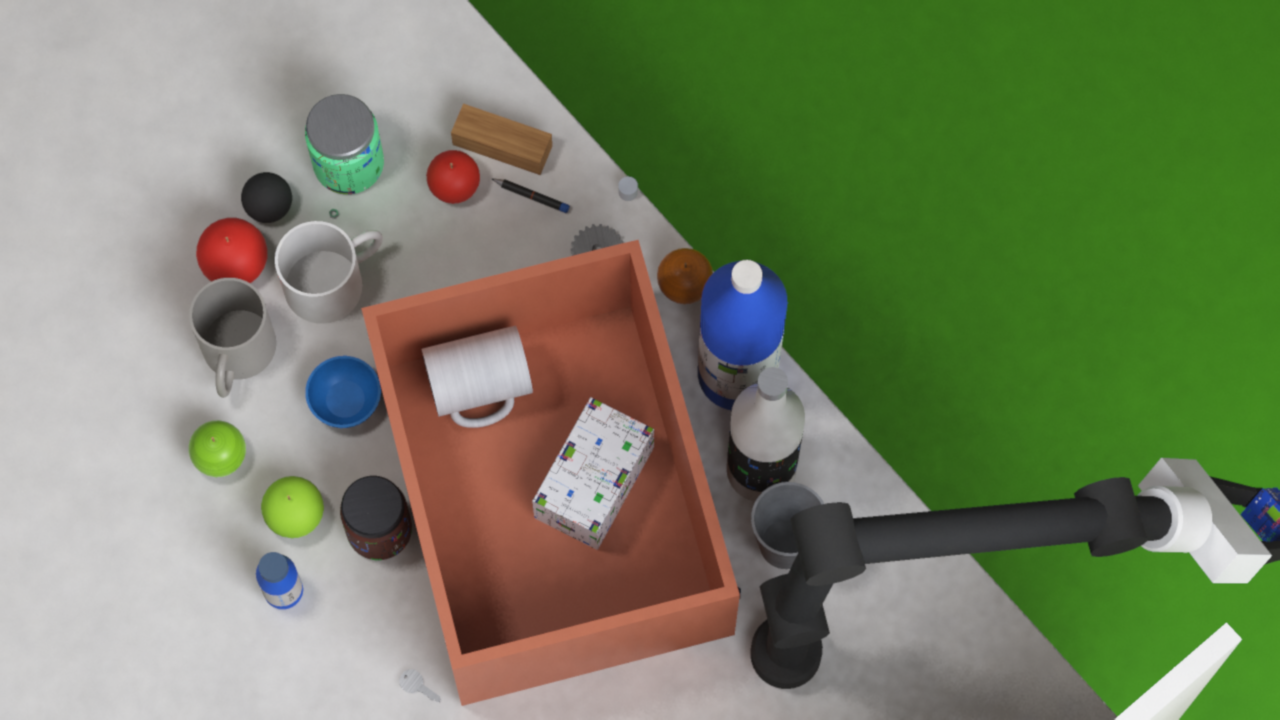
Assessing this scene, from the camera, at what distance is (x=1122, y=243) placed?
4095 mm

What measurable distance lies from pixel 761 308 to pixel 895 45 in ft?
3.795

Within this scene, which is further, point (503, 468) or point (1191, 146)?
point (1191, 146)

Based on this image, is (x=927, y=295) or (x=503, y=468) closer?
(x=503, y=468)

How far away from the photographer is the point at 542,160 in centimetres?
343.0

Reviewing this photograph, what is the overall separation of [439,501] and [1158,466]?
30.37 inches

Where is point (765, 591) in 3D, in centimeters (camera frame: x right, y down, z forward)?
(12.6, 23.2, 308.1)

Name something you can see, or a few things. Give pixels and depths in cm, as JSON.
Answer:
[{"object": "bowl", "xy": [343, 391], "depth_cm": 336.5}]

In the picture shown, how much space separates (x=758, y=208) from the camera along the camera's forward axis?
13.488ft

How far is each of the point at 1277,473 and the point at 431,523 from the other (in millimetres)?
1251

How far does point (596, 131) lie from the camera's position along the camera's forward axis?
4.147m

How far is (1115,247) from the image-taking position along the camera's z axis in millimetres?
4094

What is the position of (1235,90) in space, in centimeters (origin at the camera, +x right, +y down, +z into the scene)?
(80.7, -36.5, 416.7)

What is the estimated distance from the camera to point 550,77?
4172 mm

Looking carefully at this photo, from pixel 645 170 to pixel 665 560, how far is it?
949 millimetres

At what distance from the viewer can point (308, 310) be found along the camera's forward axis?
132.21 inches

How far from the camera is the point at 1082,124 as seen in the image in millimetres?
4151
